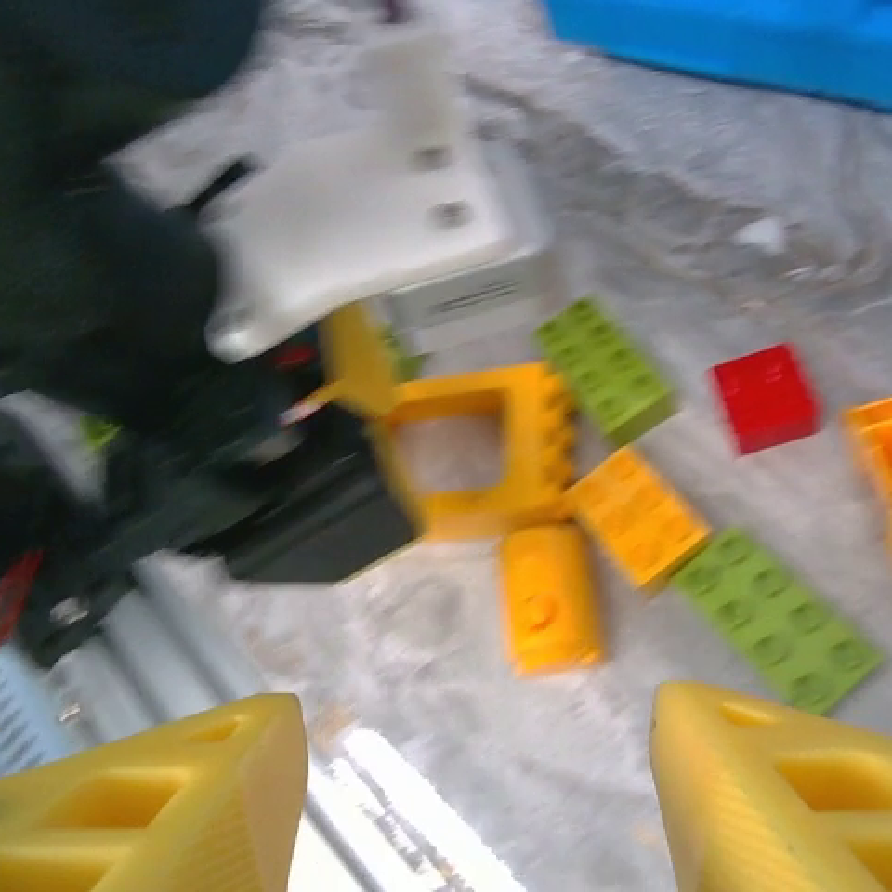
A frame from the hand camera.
**Question:** Imagine looking back at the camera from the far side of the scene. Would the yellow lego @ (629, 510) be on your right or left compared to the red square?
**Answer:** Right.

**Question:** Which image half, right or left, should the arm drop a lid in so it is on the other side from the red square?
**Answer:** Left.

**Question:** Which direction, left or right, would the yellow lego @ (629, 510) travel in this view if relocated farther from the gripper on the same side?
**Answer:** Right.

